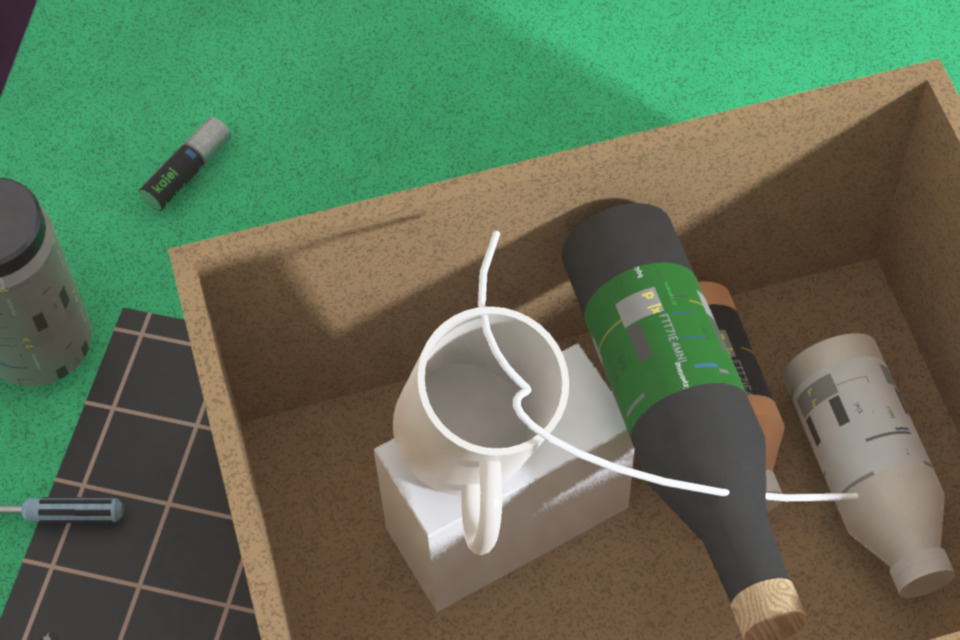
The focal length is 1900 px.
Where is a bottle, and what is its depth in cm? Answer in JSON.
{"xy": [872, 458], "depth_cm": 98.0}
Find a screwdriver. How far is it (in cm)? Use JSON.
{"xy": [68, 509], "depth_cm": 102.3}
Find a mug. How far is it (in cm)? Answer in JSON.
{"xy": [478, 411], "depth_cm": 93.3}
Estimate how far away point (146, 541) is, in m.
1.026
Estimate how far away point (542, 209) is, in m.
0.962
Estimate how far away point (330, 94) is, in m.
1.180
